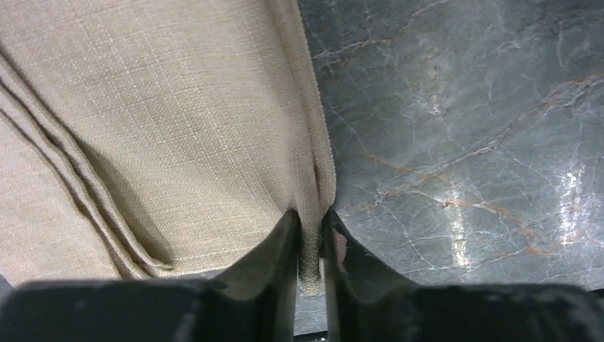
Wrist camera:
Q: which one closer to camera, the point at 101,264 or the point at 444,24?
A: The point at 444,24.
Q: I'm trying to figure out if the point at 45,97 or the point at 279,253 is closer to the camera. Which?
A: The point at 279,253.
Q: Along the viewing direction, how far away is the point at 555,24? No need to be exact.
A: 4 inches.
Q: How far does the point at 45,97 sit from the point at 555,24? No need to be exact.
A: 7 inches.
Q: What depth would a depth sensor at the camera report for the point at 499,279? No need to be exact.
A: 7 inches.
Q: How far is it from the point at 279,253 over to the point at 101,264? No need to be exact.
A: 4 inches.
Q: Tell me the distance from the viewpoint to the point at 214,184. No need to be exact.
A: 5 inches.
